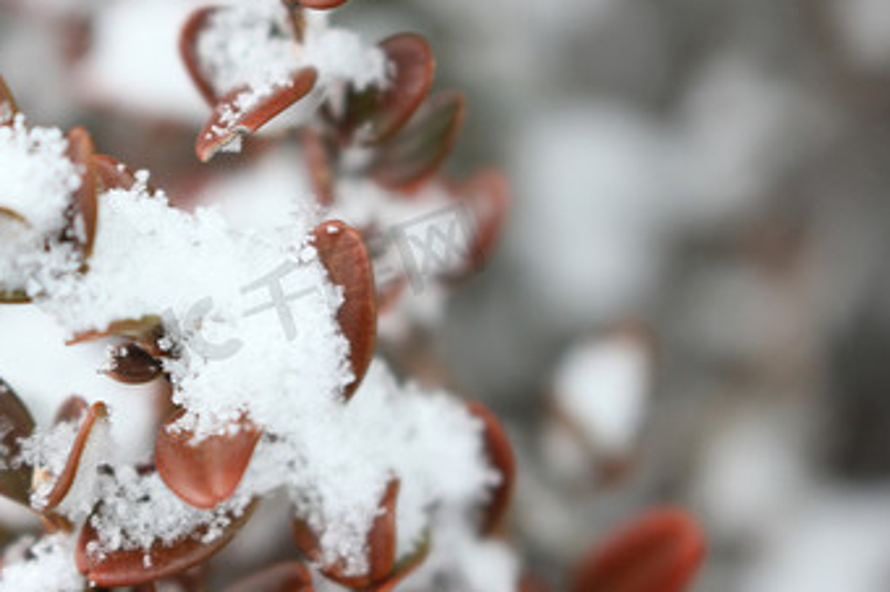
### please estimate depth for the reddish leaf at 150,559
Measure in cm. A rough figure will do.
15

